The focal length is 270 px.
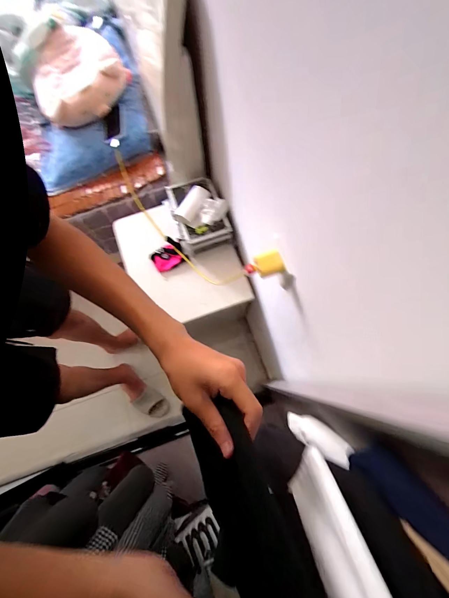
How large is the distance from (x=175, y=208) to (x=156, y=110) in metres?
0.328

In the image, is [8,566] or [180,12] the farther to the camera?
[180,12]

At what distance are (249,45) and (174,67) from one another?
0.614 feet

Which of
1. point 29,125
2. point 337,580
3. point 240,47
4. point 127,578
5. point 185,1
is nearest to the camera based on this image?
point 337,580

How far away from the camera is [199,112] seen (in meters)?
0.752

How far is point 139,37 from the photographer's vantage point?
0.898 metres

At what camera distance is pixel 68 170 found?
958 millimetres

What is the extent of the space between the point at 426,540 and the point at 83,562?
1.091 ft

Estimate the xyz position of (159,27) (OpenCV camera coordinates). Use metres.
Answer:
(-0.206, -0.859, 0.868)

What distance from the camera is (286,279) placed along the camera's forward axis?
20.74 inches

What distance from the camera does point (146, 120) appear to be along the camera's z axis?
923 millimetres

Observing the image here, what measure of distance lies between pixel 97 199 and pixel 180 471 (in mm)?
1065

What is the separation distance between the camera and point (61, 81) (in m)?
0.875

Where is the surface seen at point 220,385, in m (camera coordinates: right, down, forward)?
(-0.004, 0.086, 0.273)

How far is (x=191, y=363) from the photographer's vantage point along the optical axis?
0.969 feet

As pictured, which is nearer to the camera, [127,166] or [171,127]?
[171,127]

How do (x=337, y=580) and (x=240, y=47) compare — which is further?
(x=240, y=47)

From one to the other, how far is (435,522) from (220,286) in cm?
72.3

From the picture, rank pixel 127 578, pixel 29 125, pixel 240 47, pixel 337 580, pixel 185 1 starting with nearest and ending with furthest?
1. pixel 337 580
2. pixel 127 578
3. pixel 185 1
4. pixel 240 47
5. pixel 29 125

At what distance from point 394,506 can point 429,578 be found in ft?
0.187

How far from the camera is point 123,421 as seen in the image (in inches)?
44.75

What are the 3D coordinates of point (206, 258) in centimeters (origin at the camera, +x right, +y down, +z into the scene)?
(-6.1, -13.6, 91.6)

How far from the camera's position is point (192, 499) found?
3.418 feet
